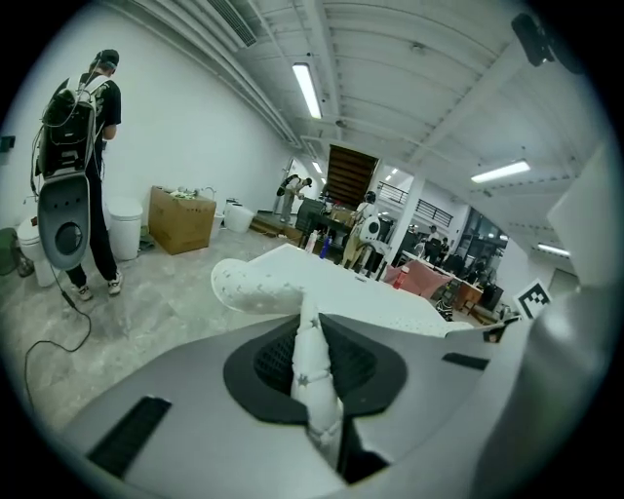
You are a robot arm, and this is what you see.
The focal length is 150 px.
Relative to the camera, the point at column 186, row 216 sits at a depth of 1.32 m.
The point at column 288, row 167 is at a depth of 4.41 m.
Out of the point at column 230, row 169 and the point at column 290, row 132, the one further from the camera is the point at column 290, row 132.
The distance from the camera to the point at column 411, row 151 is 2.49 m.
